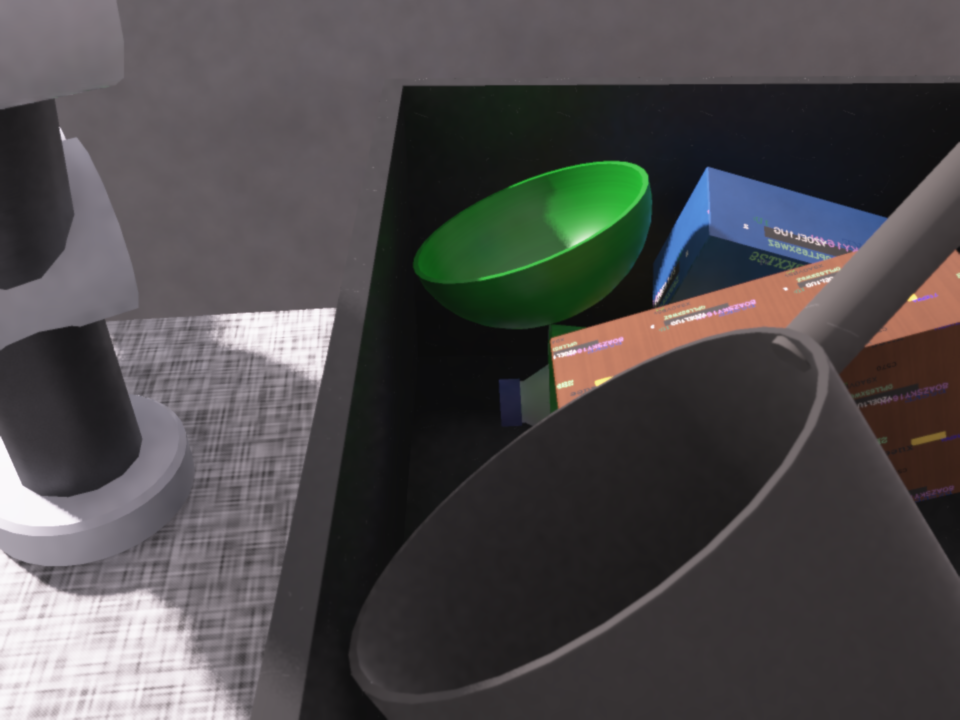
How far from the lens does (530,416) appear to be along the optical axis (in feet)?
1.857

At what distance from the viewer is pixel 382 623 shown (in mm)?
305

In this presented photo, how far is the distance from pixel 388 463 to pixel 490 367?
24.0cm

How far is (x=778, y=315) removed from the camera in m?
0.374

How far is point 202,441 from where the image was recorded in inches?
25.03

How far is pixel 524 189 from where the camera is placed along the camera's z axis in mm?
568

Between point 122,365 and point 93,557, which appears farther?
point 122,365

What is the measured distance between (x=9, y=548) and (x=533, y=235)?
37.1 cm

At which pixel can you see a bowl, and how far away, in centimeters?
(536,235), 57.1 centimeters

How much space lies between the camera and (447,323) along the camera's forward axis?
68.9 cm

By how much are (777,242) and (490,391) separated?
0.240 metres

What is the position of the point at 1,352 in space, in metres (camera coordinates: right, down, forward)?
(-0.254, -0.004, 0.479)

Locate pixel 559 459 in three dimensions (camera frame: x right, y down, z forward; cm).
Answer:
(3.2, 4.0, 36.3)

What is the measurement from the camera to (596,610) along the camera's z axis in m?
0.370

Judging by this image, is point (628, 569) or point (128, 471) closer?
point (628, 569)

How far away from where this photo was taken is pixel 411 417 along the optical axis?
63.3 centimetres

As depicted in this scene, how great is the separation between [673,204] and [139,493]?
0.398 metres

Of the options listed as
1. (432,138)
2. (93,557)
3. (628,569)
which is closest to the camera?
(628,569)
